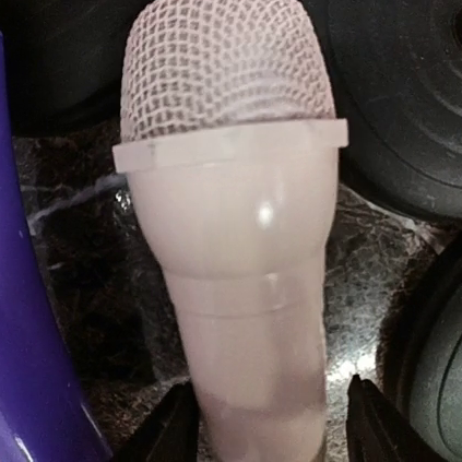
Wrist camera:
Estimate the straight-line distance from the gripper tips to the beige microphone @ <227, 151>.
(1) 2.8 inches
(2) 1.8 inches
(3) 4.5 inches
(1)
